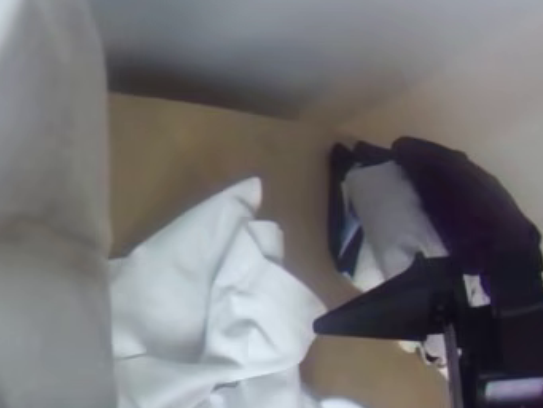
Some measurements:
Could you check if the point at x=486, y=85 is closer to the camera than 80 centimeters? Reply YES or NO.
NO

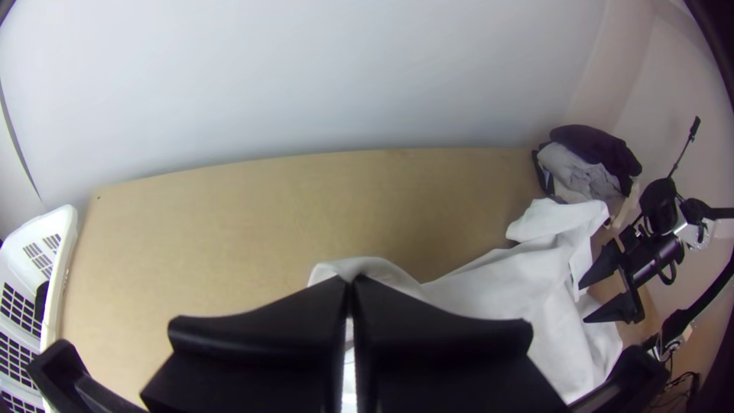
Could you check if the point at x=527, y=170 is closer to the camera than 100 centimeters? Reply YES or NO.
YES

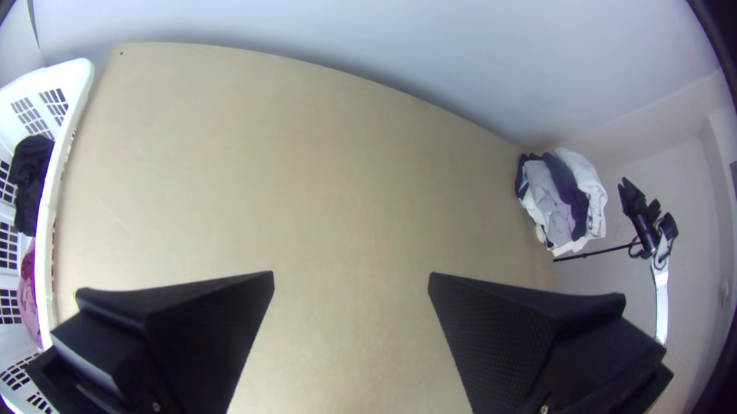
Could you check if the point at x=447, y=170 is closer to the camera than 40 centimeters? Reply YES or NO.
NO

